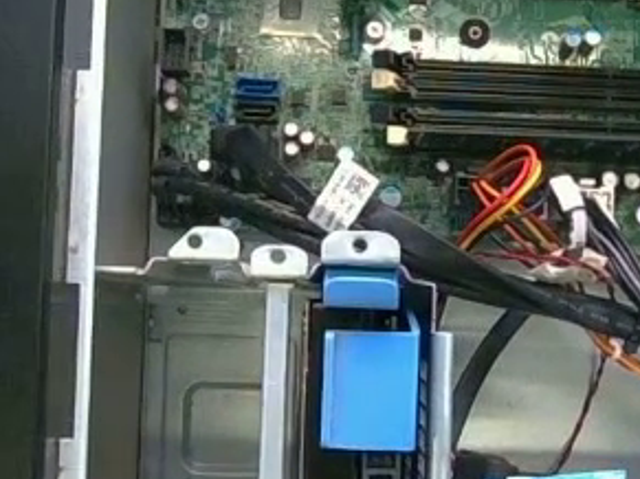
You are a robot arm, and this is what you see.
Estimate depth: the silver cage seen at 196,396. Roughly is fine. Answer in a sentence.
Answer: The silver cage seen at 196,396 lies at roughly 0.34 m from the camera.
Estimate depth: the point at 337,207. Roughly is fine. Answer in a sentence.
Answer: The point at 337,207 lies at roughly 0.26 m from the camera.
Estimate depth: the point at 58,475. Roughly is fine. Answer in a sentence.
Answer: The point at 58,475 lies at roughly 0.18 m from the camera.
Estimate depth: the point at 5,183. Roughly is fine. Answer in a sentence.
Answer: The point at 5,183 lies at roughly 0.18 m from the camera.
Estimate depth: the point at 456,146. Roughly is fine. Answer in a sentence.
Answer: The point at 456,146 lies at roughly 0.32 m from the camera.
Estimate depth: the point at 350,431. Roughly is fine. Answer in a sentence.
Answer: The point at 350,431 lies at roughly 0.19 m from the camera.
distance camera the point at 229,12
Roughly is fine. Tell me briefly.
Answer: The scene depth at the point at 229,12 is 0.34 m.
